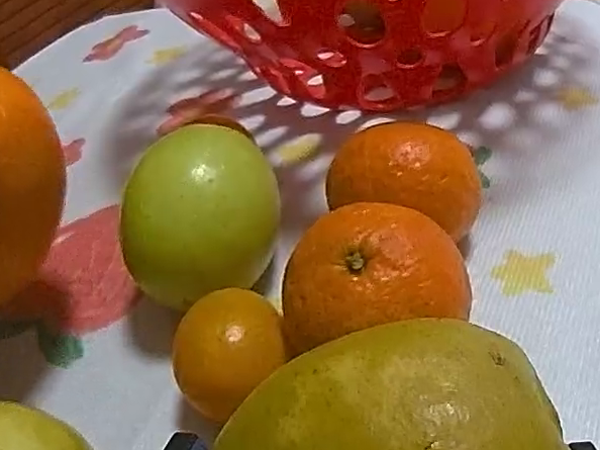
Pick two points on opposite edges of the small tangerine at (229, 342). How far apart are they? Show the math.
Actual span: about 3.2 cm
Edges: (180, 391), (271, 302)
Span in pixels = sqrt((271 - 180)^2 + (391 - 302)^2) = 127 px
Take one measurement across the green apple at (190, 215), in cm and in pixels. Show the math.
Actual span: about 4.9 cm
Edges: (120, 240), (278, 184)
Span in pixels = sqrt((278 - 120)^2 + (240 - 184)^2) = 168 px
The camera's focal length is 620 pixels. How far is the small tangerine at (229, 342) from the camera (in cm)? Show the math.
Distance = focal length * actual span / span in pixels = 620 * 3.2 / 127 = 15.6 cm
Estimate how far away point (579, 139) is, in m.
0.225
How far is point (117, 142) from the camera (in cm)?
29.0
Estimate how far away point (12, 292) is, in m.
0.163
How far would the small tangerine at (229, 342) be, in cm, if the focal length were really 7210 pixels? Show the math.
Distance = focal length * actual span / span in pixels = 7210 * 3.2 / 127 = 181.7 cm
